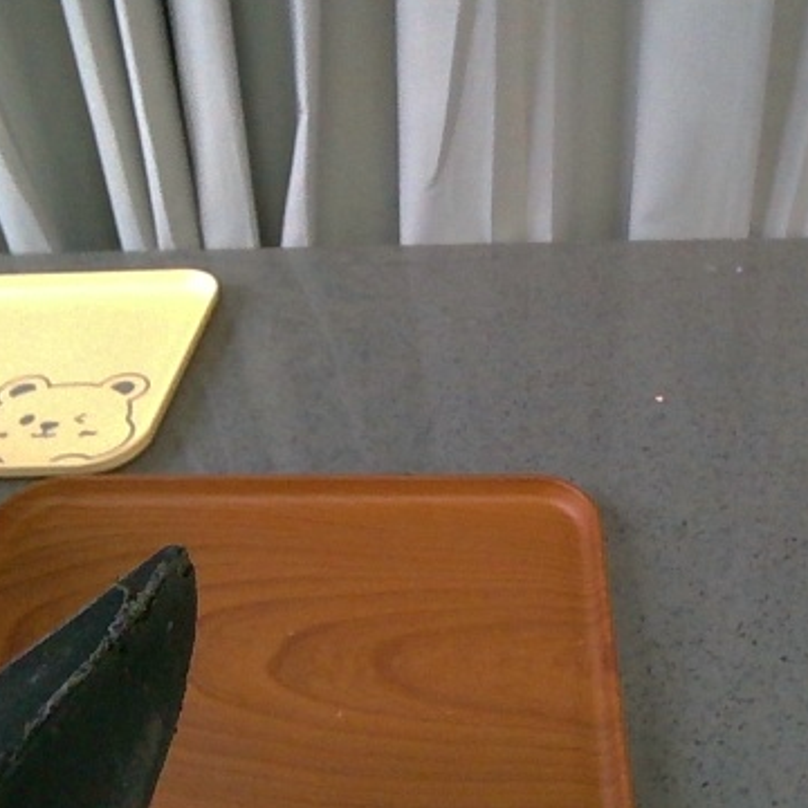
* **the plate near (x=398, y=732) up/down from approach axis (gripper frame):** 23 cm down.
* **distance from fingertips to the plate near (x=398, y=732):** 28 cm.
